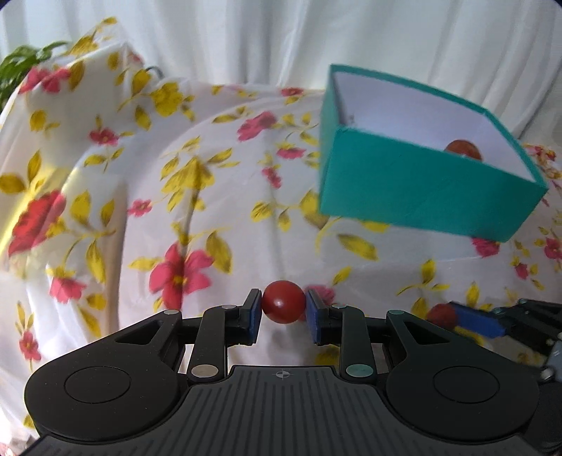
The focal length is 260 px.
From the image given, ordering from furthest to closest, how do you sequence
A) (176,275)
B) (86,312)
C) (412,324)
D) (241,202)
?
(241,202) → (176,275) → (86,312) → (412,324)

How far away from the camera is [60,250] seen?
178mm

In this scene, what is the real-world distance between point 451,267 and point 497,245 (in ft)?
0.359

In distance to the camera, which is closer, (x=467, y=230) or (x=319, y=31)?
(x=467, y=230)

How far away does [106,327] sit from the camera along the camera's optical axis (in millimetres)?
181

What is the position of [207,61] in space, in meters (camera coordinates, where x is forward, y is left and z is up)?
(0.429, 0.147, 0.338)

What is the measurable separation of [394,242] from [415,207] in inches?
1.72

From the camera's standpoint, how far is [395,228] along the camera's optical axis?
27.4 cm

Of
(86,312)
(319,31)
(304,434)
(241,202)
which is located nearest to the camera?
(304,434)

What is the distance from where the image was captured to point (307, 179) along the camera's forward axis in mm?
316

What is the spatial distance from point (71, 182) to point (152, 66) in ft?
1.124

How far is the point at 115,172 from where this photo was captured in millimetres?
274

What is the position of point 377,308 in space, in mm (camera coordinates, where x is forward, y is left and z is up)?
(217, -86, -69)

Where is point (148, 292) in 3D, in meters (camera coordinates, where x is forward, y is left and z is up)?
(0.213, 0.122, -0.055)

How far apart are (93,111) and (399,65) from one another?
1.812ft

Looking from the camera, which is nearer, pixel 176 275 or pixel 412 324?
pixel 412 324

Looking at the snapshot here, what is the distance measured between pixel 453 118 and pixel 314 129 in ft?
0.795

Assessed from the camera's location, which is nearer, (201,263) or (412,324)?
(412,324)

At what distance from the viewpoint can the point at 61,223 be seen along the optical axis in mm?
188

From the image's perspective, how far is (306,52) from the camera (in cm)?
40.6

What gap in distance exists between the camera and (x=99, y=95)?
25.3cm

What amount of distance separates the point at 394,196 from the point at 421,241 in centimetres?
6.7

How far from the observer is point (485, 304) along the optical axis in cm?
21.5
